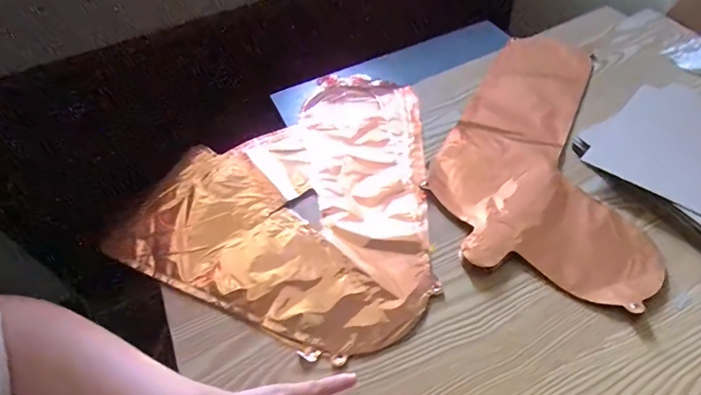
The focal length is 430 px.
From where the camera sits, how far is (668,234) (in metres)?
0.442

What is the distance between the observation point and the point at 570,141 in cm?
53.2

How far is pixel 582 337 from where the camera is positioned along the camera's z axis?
382mm

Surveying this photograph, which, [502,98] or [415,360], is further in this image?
[502,98]

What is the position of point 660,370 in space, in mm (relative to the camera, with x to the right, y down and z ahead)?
(259, 144, 360)

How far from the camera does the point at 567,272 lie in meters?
0.417

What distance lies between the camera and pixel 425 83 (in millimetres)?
638

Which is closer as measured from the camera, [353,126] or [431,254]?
[431,254]

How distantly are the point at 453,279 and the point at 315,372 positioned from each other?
158mm

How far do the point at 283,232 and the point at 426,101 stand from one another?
282 millimetres

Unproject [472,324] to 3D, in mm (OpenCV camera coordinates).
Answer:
(113, 118, 400)

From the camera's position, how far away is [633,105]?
0.535 metres

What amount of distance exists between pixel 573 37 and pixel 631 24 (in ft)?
0.356

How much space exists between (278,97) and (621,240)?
0.486 metres

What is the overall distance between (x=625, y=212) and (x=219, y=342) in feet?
1.446

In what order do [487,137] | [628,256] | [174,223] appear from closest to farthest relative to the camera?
[628,256] → [174,223] → [487,137]

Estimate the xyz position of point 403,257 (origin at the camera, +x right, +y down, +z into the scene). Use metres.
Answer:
(0.055, 0.062, 0.446)

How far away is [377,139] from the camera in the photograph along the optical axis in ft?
1.813

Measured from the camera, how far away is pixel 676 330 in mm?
378

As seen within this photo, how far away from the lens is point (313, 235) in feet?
1.541

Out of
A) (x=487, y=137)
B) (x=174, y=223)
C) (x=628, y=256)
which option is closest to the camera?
(x=628, y=256)

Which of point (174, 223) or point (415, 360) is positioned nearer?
point (415, 360)

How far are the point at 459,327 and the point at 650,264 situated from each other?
19.8cm
